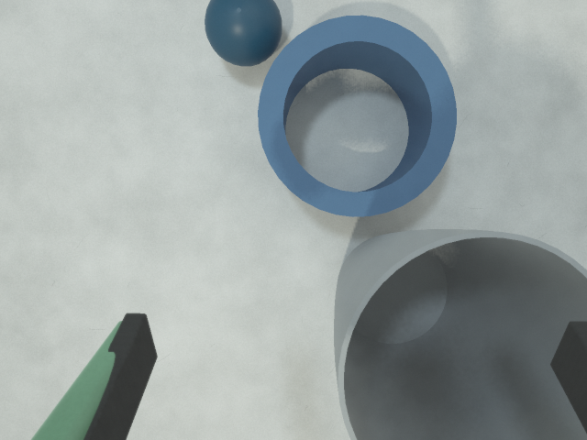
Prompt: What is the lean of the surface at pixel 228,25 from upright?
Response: approximately 66°

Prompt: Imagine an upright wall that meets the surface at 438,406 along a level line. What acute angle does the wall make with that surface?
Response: approximately 5°

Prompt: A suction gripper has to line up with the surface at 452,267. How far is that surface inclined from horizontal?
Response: approximately 83°

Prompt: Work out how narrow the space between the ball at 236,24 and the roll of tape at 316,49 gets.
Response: approximately 9 mm

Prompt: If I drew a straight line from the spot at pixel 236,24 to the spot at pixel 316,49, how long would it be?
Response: approximately 44 mm

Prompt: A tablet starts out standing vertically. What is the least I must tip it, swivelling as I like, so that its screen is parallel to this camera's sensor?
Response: approximately 87°

